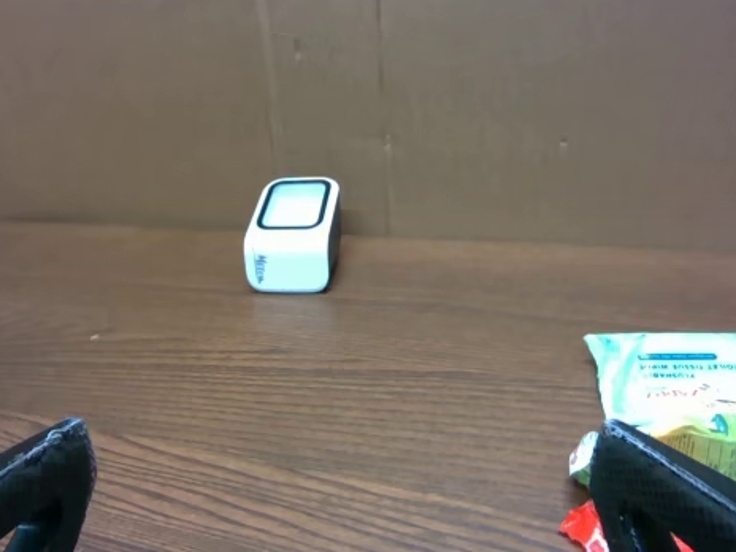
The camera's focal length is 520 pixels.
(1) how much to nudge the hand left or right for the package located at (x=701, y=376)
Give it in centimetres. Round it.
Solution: 24 centimetres right.
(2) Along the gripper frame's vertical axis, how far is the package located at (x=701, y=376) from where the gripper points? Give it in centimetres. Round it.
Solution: 14 centimetres down.
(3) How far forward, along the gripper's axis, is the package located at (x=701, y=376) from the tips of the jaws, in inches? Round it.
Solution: Approx. 8 inches.
